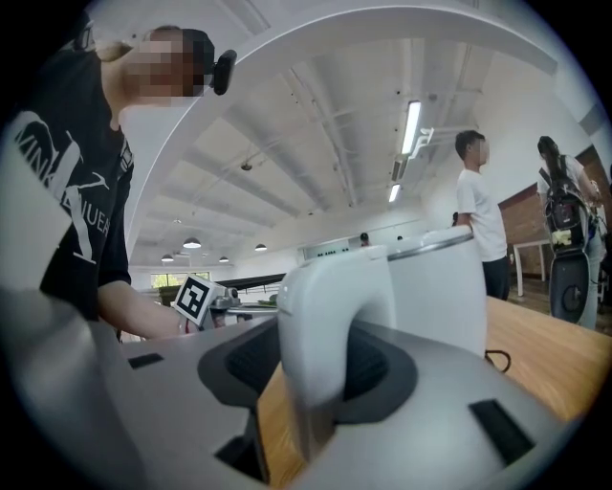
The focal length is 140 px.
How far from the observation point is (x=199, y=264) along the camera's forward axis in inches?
282.18

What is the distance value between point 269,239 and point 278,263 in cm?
146.5

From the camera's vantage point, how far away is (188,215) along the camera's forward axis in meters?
4.771

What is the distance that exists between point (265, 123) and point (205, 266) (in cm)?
825.5

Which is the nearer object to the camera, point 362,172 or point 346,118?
point 346,118

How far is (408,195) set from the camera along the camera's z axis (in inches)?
210.49

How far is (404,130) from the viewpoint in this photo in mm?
2389

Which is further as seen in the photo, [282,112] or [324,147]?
[324,147]

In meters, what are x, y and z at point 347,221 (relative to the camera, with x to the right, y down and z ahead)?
(1.820, -1.102, 6.402)

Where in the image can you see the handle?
[321,325]

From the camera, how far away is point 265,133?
249.9 cm

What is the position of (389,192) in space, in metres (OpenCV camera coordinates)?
(3.558, -2.297, 5.573)

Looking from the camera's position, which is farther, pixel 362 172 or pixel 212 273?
pixel 212 273

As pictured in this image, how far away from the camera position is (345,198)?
6020 millimetres

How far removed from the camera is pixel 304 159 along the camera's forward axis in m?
3.479

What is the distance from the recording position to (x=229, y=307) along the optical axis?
23.4cm

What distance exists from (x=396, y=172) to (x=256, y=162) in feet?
11.561

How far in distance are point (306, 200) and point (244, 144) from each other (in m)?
3.676
